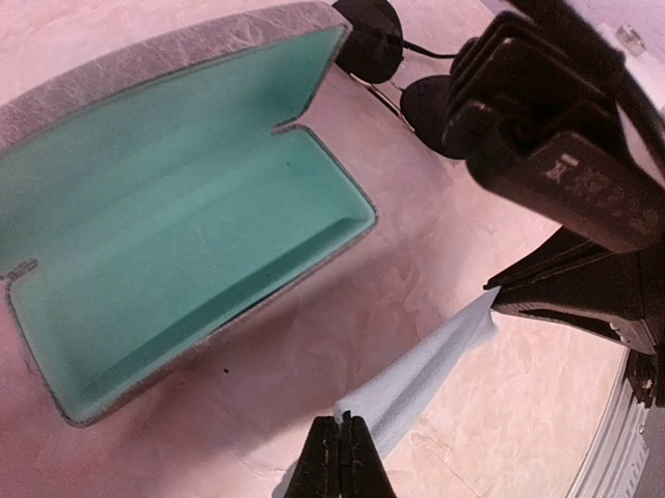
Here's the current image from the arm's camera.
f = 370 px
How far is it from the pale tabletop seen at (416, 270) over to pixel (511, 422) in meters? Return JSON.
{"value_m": 0.12}
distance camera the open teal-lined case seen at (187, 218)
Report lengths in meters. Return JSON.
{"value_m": 0.15}
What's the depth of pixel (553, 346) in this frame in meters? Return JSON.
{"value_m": 0.23}
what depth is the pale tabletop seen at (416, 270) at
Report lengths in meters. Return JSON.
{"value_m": 0.20}
